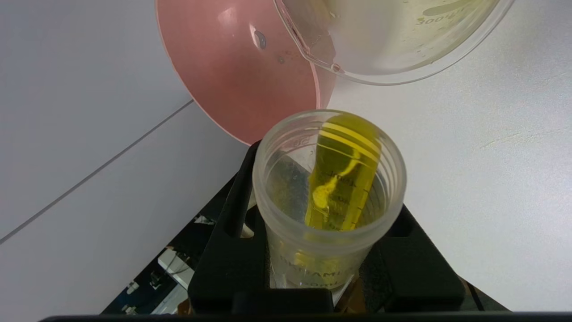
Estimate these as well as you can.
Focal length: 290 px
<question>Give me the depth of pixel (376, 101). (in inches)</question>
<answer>Maybe 9.8 in.</answer>
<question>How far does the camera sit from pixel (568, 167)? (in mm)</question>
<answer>Estimated at 191 mm.</answer>
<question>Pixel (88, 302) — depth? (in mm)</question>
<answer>Roughly 473 mm from the viewpoint.</answer>
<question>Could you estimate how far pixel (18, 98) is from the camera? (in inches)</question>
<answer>Its depth is about 8.8 in.</answer>
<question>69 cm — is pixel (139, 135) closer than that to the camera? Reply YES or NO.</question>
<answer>YES</answer>
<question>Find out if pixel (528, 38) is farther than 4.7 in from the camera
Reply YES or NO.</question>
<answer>YES</answer>
